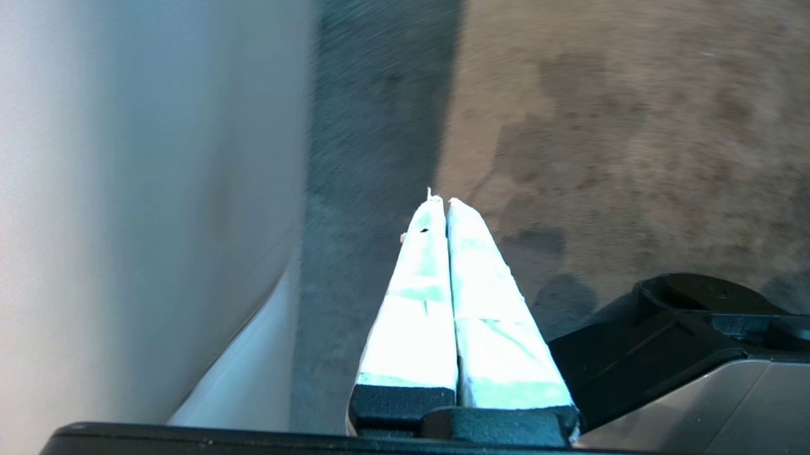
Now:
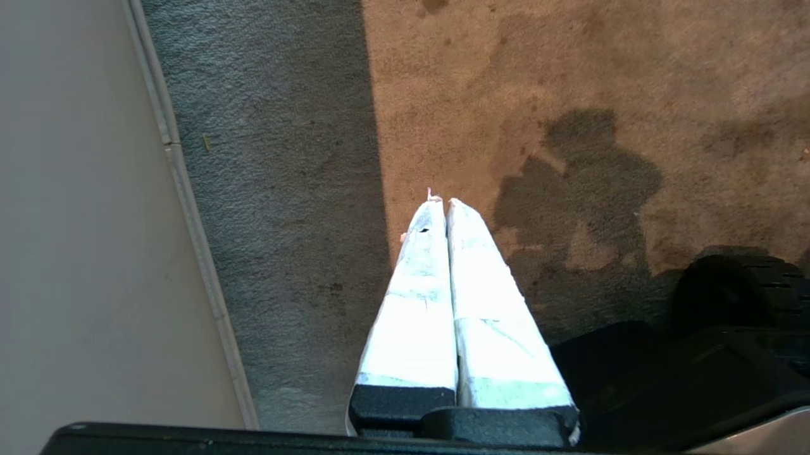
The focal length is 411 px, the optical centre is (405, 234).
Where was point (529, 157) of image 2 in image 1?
out of view
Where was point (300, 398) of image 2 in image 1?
[319, 209]
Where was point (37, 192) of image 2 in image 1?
out of view
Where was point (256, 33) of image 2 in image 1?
out of view
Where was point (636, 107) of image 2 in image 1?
out of view
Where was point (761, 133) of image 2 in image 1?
out of view
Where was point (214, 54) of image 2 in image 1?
out of view
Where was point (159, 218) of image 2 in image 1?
out of view
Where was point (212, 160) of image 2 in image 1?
out of view
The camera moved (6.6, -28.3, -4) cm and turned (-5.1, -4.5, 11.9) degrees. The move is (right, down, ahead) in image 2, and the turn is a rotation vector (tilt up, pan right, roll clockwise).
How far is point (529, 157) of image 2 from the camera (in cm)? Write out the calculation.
In image 1: out of view, so can't triangulate
Depth by eye ≈ 42.6 cm
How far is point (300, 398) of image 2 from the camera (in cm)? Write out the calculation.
In image 1: (319, 209)
Lens distortion: small
With the camera's turn undone = (319, 209) rotated by (5.1, 4.5, -11.9) degrees = (344, 188)
Parallax in y = 188 − 398 = -210 px
Pixels from centre = 188 − 234 = -46 px
Depth = (focal length × move down − pixels from centre × move ahead) / parallax = (411 × (-28.3) − (-46) × (-4)) / (-210) = (-11631.3 − 184) / (-210) = -11815.3 / (-210) = 56.3 cm
